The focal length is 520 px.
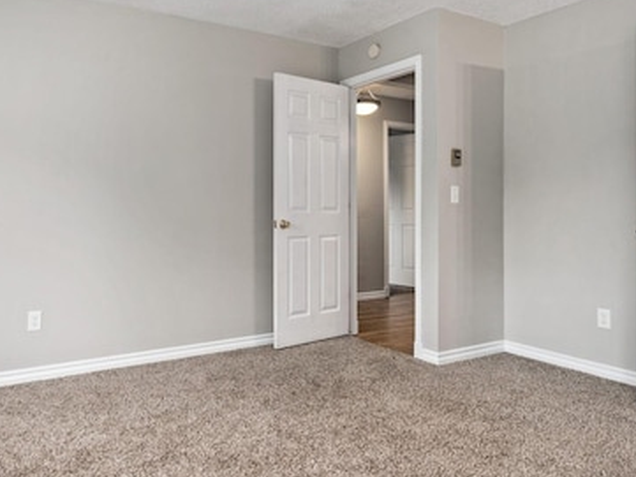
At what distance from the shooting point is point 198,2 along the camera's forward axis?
3298 mm

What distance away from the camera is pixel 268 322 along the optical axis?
4.08 metres

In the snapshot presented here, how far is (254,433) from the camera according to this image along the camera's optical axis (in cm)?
243

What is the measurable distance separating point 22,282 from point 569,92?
375 cm

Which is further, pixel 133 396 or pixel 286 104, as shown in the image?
pixel 286 104

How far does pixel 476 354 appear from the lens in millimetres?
3910

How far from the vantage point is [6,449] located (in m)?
2.15

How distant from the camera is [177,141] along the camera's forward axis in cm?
354

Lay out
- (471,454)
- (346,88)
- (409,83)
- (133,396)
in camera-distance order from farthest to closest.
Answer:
(409,83) > (346,88) > (133,396) > (471,454)

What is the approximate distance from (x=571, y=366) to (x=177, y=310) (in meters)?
2.69

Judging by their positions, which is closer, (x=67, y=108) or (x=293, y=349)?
(x=67, y=108)

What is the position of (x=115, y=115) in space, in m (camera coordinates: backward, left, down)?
(-3.26, 1.35, -0.82)

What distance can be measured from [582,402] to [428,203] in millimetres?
1467

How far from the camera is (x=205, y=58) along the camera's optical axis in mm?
3655

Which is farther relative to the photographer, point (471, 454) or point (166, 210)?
point (166, 210)

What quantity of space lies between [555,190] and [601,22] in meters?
1.11

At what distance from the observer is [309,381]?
322 centimetres

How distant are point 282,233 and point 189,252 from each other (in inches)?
27.8

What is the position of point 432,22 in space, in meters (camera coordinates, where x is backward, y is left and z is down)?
(-3.61, -0.77, -1.50)

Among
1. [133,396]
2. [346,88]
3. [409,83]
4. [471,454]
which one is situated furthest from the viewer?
[409,83]

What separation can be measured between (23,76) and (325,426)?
263 cm

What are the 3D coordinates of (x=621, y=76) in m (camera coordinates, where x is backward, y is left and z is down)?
(-3.41, -1.85, -1.01)

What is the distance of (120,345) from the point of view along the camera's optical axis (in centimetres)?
335
